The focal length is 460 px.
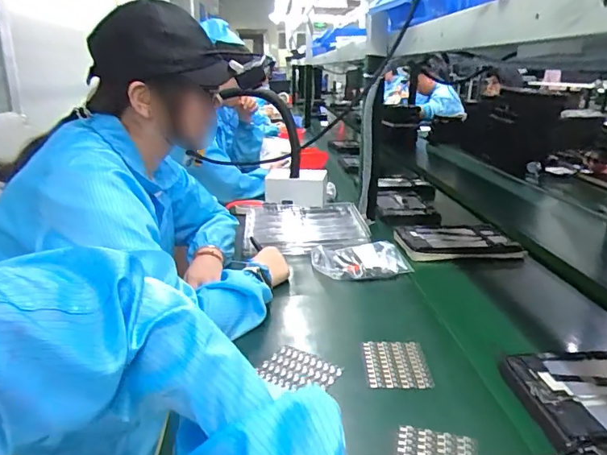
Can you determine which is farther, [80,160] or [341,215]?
[341,215]

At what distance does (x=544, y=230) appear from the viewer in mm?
1321

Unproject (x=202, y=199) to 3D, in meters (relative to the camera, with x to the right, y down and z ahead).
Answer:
(-0.224, -0.063, 1.021)

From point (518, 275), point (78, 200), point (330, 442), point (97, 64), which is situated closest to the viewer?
point (330, 442)

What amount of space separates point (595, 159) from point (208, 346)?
1.784m

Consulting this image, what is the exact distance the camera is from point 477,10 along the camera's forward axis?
59.1 cm

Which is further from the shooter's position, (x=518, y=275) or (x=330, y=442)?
(x=518, y=275)

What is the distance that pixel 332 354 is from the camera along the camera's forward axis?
0.634m

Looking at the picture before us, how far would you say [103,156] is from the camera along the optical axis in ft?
2.245

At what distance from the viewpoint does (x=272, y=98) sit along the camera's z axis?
1201 millimetres

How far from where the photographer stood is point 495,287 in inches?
37.69

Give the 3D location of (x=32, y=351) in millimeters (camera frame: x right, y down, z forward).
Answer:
(-163, 75, 276)

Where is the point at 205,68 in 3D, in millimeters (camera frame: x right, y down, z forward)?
(-159, -259, 752)

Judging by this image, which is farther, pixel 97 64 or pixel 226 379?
pixel 97 64

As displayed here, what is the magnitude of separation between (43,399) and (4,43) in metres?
1.975

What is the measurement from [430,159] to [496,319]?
1557mm

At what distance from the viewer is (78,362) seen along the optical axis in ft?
0.969

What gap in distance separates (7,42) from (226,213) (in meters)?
1.375

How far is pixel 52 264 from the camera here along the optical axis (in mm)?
347

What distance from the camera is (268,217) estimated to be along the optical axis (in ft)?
3.608

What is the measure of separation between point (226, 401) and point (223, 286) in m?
0.377

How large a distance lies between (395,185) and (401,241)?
522 millimetres

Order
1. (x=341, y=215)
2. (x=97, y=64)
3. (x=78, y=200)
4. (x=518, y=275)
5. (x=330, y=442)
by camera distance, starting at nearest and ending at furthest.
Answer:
(x=330, y=442) → (x=78, y=200) → (x=97, y=64) → (x=518, y=275) → (x=341, y=215)
